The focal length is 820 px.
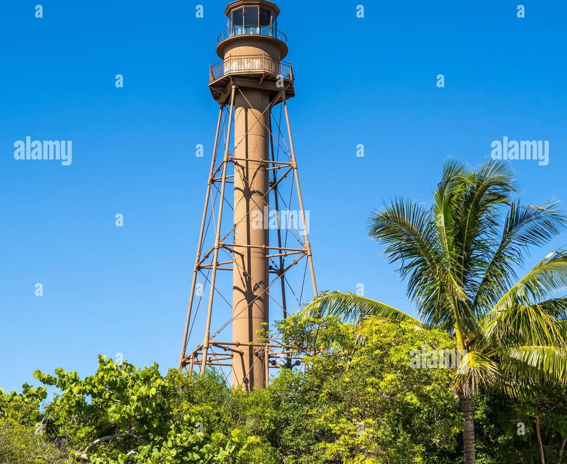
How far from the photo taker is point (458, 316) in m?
21.7

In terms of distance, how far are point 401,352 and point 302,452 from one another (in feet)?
16.3

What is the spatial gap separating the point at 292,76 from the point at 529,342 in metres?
19.3

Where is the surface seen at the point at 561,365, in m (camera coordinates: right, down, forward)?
(6.82, 3.29, 20.08)

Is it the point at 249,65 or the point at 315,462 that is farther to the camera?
the point at 249,65

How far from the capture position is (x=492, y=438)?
1025 inches

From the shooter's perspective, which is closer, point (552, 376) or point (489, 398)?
point (552, 376)

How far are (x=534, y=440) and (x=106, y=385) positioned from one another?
14715mm

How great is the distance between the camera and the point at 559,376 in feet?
65.8

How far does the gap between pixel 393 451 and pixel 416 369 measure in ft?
7.20

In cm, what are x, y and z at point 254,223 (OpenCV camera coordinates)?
(-123, -36, 3482)

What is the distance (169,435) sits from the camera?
1969cm

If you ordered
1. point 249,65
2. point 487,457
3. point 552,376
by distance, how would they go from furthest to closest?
point 249,65 > point 487,457 > point 552,376

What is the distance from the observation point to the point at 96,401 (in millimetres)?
19918

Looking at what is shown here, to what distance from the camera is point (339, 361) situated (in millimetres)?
23634

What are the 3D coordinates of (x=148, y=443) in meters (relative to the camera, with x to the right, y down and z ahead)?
(-3.31, 5.18, 19.92)

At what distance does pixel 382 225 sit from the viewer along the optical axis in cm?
2324

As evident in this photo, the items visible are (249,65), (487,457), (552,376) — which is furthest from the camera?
(249,65)

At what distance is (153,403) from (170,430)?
0.82 metres

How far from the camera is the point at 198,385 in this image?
88.3ft

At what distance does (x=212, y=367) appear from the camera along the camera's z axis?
3001 centimetres

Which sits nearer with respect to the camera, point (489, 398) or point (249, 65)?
point (489, 398)

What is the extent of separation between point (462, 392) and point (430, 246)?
407cm
